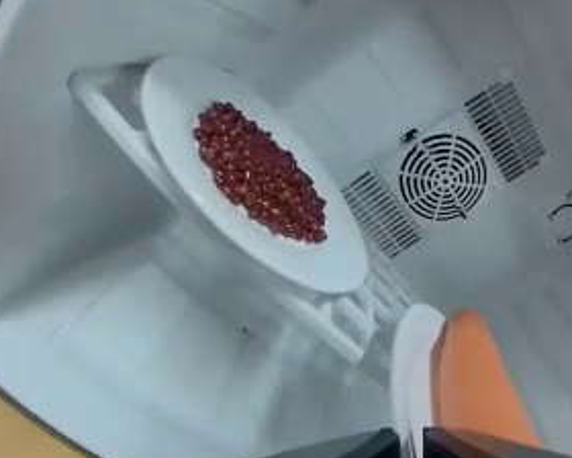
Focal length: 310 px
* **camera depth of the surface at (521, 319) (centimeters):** 24.1
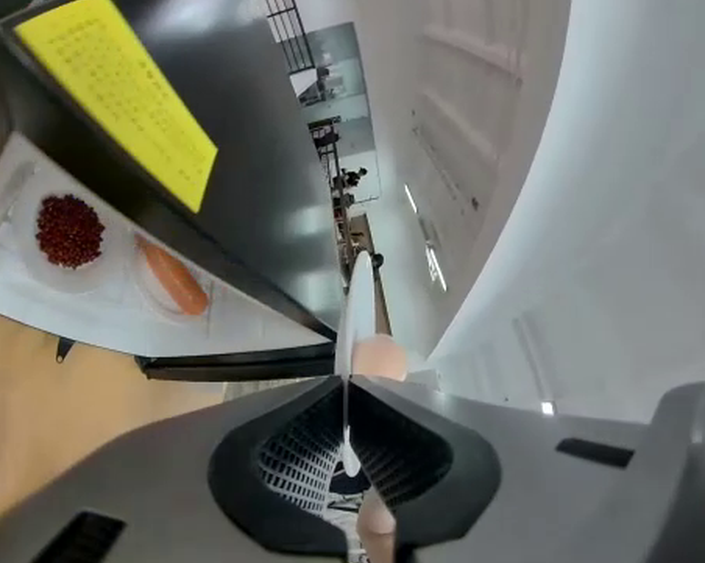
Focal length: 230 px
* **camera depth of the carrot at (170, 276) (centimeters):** 28.3
